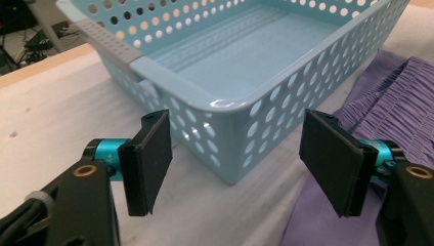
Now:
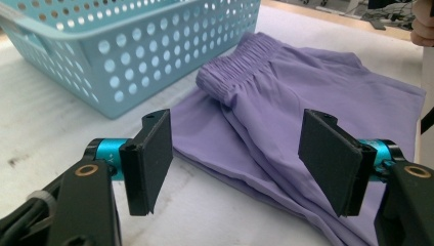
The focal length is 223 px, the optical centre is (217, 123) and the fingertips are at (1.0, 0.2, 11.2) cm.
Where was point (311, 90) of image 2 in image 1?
out of view
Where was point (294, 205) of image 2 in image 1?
out of view
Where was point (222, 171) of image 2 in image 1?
out of view
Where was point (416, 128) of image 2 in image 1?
out of view
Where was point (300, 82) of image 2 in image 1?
out of view
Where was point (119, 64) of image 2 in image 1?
[262, 124]
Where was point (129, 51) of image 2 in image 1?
[276, 105]
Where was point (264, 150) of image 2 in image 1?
out of view
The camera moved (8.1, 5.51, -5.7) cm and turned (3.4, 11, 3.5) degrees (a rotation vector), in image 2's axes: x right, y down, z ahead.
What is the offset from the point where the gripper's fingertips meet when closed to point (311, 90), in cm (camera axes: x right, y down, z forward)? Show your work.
Same point in image 1: out of view, so can't triangulate
Depth by eye ≈ 23.2 cm
Right of the camera = (x - centre x) * depth / focal length = (311 - 217) * 23.2 / 223 = 9.8 cm
Down from the camera = (y - centre y) * depth / focal length = (90 - 123) * 23.2 / 223 = -3.4 cm
From the fingertips = (right, down, depth) - fingertips = (9.8, -3.4, 23.2) - (1.0, 0.2, 11.2) = (8.8, -3.6, 12.0) cm
Is that point where the fingertips would close? no
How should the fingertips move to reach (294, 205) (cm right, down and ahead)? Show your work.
Same point in image 1: out of view, so can't triangulate
Depth by eye ≈ 14.4 cm
Right of the camera = (x - centre x) * depth / focal length = (294 - 217) * 14.4 / 223 = 5.0 cm
Down from the camera = (y - centre y) * depth / focal length = (205 - 123) * 14.4 / 223 = 5.3 cm
From the fingertips = (right, down, depth) - fingertips = (5.0, 5.3, 14.4) - (1.0, 0.2, 11.2) = (4.0, 5.1, 3.2) cm
Is that point where the fingertips would close? no
